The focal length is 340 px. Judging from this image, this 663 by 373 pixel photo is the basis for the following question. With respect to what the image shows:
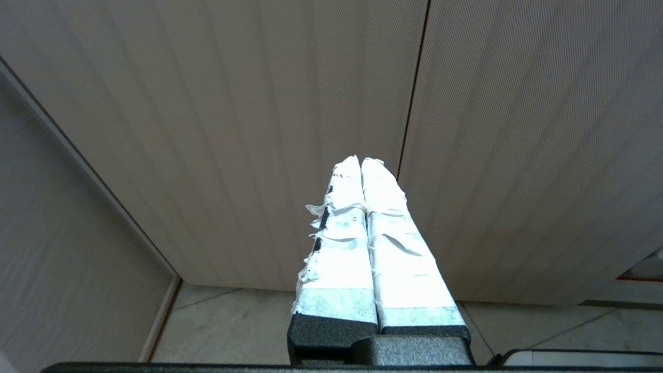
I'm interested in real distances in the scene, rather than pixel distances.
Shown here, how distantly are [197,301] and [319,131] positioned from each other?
589 mm

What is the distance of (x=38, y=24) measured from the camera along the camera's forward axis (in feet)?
1.050

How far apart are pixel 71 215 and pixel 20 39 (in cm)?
26.5

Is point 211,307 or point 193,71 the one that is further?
point 211,307

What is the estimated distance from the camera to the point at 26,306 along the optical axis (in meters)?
0.440

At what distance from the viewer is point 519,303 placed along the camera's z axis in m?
0.716

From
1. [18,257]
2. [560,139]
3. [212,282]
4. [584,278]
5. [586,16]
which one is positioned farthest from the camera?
[212,282]

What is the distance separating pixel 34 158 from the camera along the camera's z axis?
44.2cm

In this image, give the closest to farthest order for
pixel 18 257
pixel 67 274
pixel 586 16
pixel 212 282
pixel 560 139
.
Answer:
pixel 586 16
pixel 560 139
pixel 18 257
pixel 67 274
pixel 212 282

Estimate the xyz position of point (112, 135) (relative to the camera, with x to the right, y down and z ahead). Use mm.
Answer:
(-278, -71, 423)

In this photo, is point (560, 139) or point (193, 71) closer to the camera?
point (193, 71)

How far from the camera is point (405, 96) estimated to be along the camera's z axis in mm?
346

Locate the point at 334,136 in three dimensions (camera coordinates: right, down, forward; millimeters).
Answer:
(3, -65, 394)

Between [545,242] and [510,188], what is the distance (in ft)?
0.525

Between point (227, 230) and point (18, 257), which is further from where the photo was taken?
point (227, 230)

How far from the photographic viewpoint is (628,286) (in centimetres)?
68.6

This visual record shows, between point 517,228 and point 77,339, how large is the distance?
2.294ft

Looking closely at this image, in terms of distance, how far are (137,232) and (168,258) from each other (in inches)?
3.04

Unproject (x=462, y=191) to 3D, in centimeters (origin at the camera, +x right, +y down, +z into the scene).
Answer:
(17.4, -0.1, 45.3)

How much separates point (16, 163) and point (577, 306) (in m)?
1.052

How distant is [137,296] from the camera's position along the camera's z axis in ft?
2.178

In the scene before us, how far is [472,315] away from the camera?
761 mm

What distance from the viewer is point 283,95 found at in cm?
35.6
